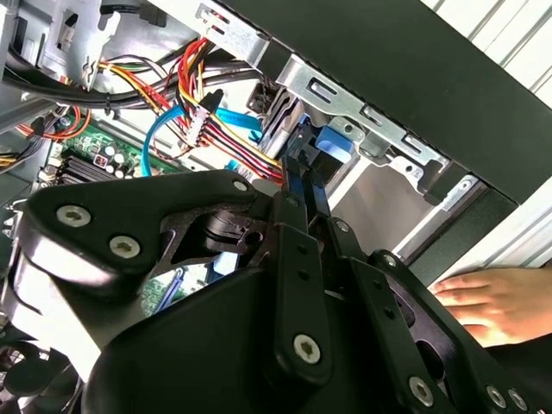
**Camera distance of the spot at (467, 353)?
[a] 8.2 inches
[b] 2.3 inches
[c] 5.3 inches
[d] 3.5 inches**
[d]

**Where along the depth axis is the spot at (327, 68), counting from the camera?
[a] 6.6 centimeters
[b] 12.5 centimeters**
[b]

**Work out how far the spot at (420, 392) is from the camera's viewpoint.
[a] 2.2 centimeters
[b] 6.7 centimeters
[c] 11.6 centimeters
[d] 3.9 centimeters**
[b]

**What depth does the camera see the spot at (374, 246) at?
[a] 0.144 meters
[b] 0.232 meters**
[b]

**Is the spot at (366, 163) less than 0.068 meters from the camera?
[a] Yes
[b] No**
[b]

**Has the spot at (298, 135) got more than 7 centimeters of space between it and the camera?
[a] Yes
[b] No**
[a]

